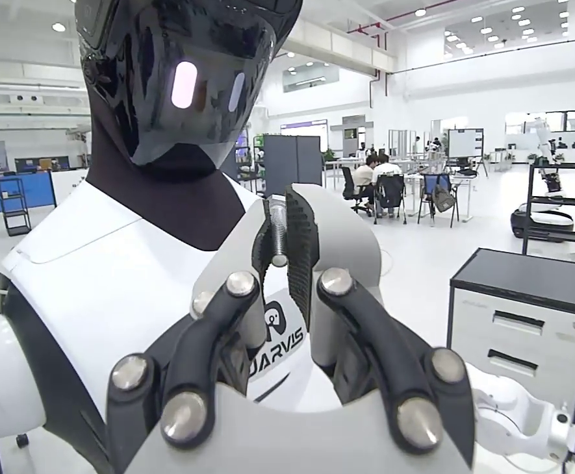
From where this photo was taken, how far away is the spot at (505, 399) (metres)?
0.45 m
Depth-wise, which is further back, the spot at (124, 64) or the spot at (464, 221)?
the spot at (464, 221)
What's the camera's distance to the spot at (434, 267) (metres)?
3.20 m
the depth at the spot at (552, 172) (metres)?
2.53 m
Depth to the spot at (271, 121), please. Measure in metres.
6.00 m
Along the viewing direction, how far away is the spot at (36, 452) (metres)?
1.60 m
